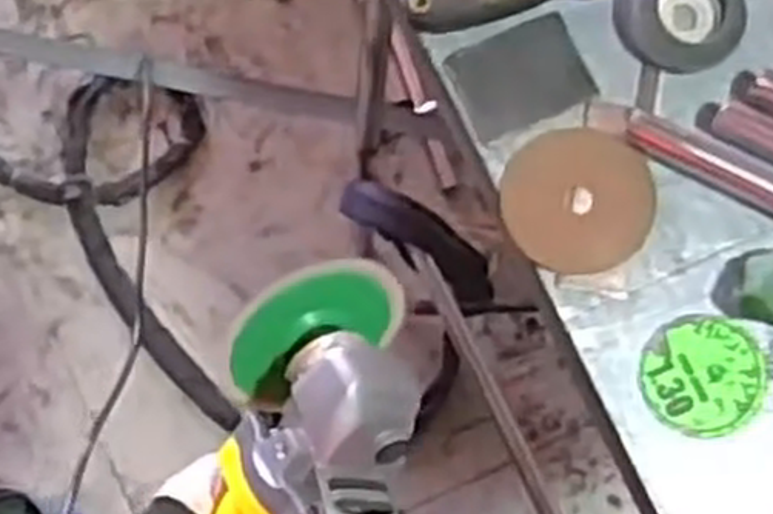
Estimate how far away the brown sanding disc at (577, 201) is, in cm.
66.2
